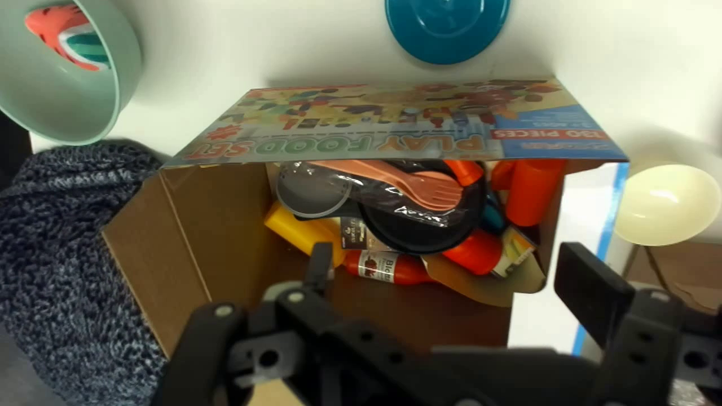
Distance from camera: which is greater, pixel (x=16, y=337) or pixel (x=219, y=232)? pixel (x=16, y=337)
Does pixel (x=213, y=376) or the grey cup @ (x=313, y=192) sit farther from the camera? the grey cup @ (x=313, y=192)
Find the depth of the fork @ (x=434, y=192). approx. 37.1 cm
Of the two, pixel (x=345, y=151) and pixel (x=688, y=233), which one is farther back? pixel (x=688, y=233)
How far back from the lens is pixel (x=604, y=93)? approx. 35.1 cm
